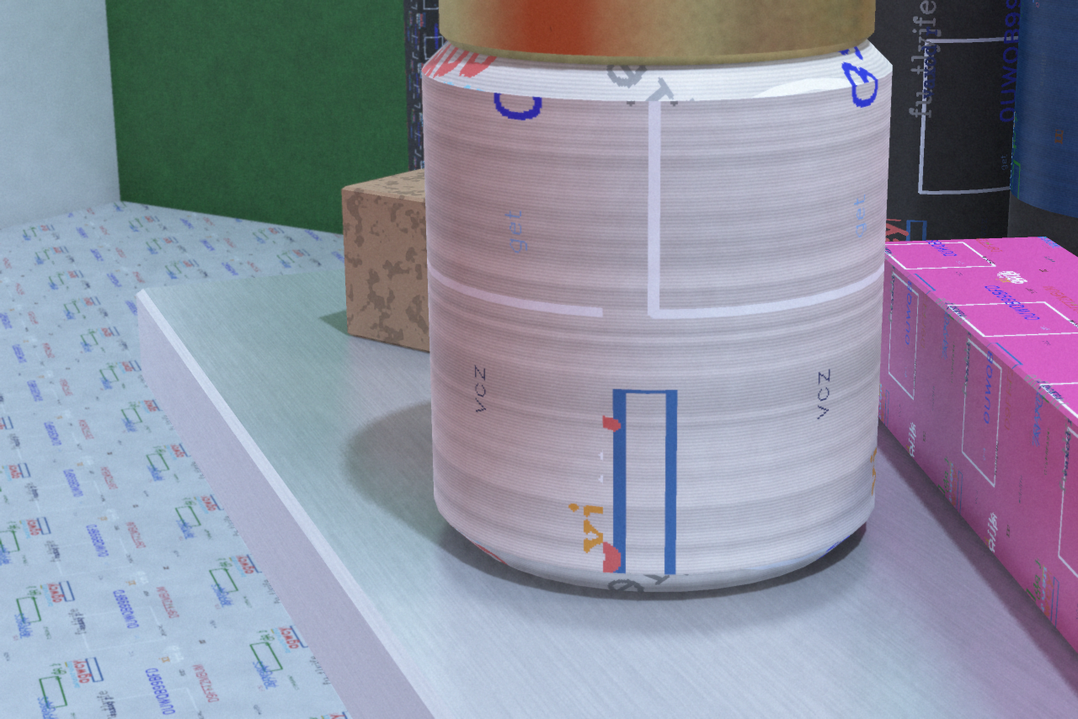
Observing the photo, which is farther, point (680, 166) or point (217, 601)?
point (217, 601)

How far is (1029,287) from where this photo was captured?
408mm

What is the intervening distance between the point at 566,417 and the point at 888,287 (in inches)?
4.82

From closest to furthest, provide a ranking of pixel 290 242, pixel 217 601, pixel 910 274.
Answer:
pixel 910 274 < pixel 217 601 < pixel 290 242

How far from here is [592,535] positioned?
34.7 cm

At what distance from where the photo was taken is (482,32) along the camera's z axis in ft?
1.110

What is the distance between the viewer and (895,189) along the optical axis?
54.5 cm

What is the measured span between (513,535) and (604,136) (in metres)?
0.078

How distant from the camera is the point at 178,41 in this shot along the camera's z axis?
14.519ft

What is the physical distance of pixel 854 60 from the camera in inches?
13.49

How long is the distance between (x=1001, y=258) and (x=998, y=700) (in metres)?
0.148

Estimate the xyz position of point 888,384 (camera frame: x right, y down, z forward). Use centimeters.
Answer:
(8.0, 0.6, 44.0)

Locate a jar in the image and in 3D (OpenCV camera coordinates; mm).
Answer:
(655, 283), at (20, -13, 332)

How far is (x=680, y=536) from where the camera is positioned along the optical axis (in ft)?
1.133

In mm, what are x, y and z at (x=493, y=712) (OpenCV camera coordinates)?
(-7, 57, 309)

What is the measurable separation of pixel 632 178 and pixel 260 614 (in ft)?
6.676

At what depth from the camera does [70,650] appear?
7.254 feet

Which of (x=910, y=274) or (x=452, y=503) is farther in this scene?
(x=910, y=274)
